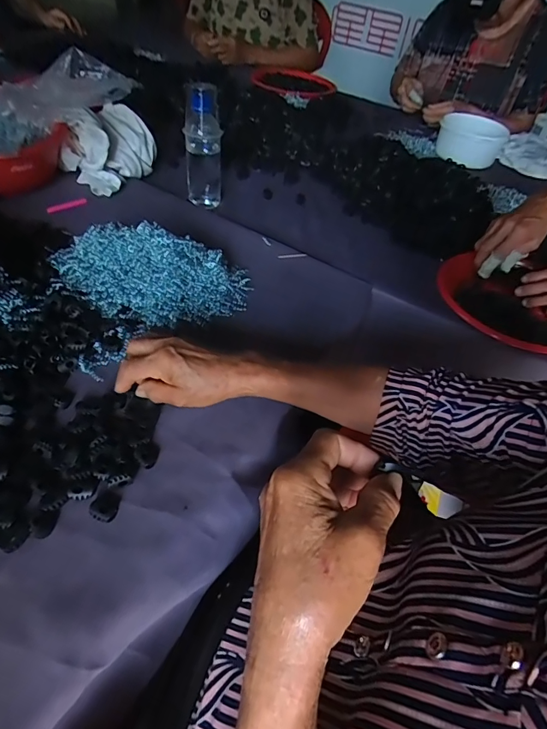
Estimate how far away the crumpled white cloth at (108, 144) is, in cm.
72.7
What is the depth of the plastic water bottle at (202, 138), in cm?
68.9
